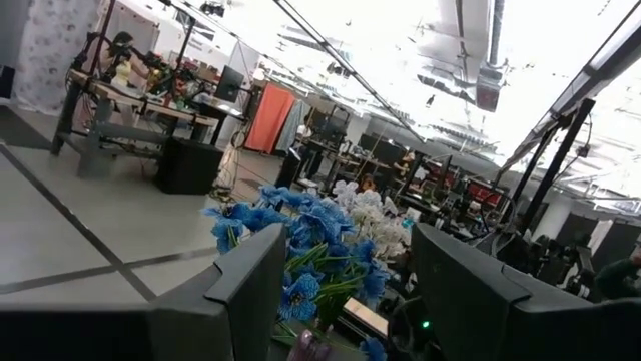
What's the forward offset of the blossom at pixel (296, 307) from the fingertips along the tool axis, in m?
Something like 0.072 meters.

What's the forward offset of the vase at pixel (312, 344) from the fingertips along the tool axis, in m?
Something like 0.284 meters.

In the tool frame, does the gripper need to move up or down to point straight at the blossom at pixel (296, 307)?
Go down.

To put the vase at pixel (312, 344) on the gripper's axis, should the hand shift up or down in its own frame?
You'd move down.

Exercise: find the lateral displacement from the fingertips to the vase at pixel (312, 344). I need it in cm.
Estimate: 2.6 centimeters left.

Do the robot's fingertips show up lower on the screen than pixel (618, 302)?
No.

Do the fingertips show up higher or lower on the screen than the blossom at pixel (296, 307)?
In the image, the fingertips appear higher than the blossom at pixel (296, 307).

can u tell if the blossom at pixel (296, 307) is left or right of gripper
Pretty sure it's left.

